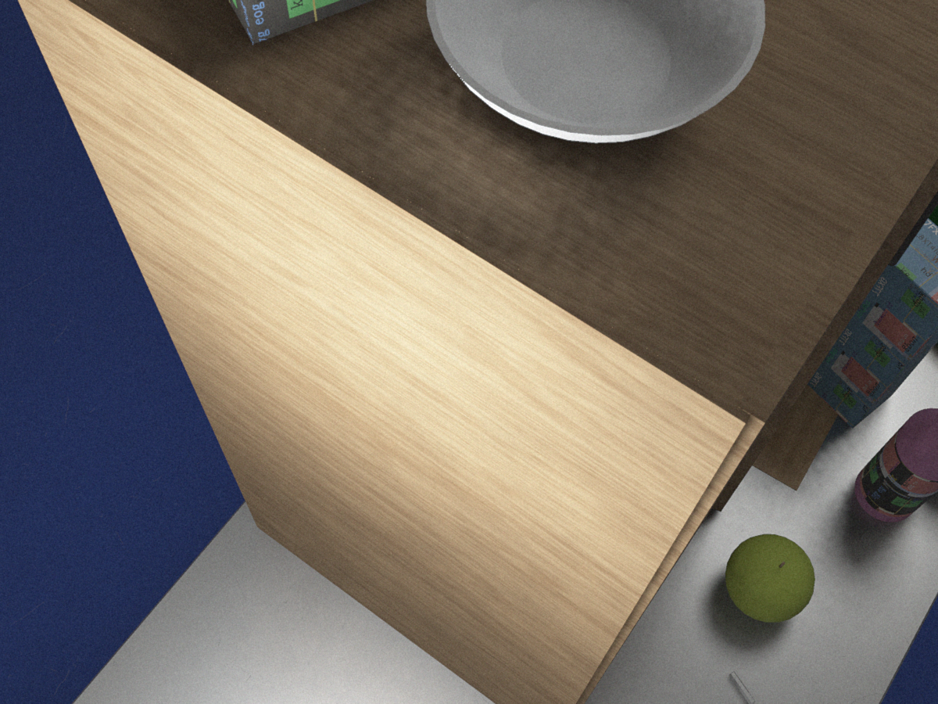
(1) Taking 2 metres as the threshold, is the surface at (921, 484) beyond it from the camera?
Solution: no
(2) Which is the closer of the two, the surface at (523, 269) or the surface at (356, 590)?
Solution: the surface at (523, 269)
(3) Measure how far the surface at (921, 484) and the surface at (152, 515) are from each other.
Solution: 1.133 metres
(4) Estimate the distance from the camera to the surface at (152, 515).
Solution: 1.699 metres
(5) I'm wondering how far the surface at (854, 378) is from the surface at (523, 269).
Solution: 0.766 metres
